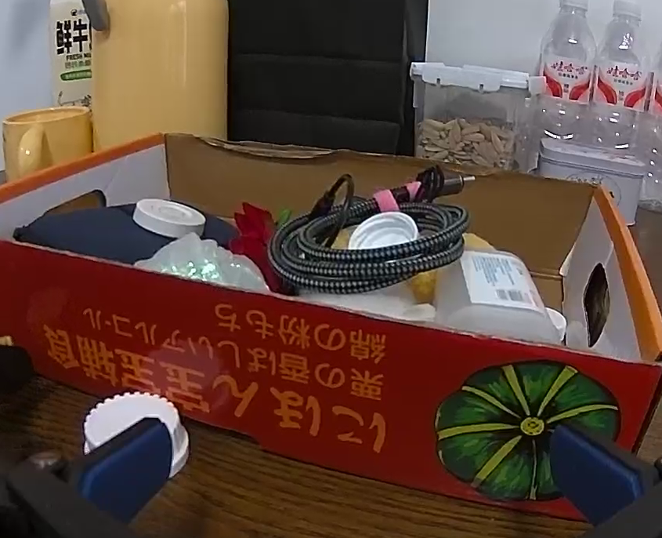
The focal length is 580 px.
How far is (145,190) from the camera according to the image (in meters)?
0.425

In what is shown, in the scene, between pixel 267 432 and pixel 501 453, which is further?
pixel 267 432

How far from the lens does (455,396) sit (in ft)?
0.579

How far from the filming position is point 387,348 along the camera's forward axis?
17.7cm

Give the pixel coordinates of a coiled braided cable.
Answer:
(370,238)

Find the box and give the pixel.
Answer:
(284, 356)

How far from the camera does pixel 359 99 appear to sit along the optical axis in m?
0.582

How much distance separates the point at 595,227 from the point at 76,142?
472 mm

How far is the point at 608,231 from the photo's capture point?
11.10 inches

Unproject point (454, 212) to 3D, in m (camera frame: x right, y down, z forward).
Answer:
(0.055, -0.025, 0.256)

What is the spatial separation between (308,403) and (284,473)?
0.032m

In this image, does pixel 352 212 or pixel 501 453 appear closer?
pixel 501 453

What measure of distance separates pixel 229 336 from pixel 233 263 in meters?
0.043

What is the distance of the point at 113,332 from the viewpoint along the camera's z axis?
0.711 ft

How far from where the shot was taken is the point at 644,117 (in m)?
0.544

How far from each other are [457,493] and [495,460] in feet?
0.072

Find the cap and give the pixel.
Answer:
(127, 422)

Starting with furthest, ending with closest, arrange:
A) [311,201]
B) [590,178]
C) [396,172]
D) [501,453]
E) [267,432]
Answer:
[590,178]
[311,201]
[396,172]
[267,432]
[501,453]

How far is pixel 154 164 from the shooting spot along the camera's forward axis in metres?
0.432

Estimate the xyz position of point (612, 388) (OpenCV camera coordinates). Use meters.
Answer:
(0.084, 0.036, 0.158)
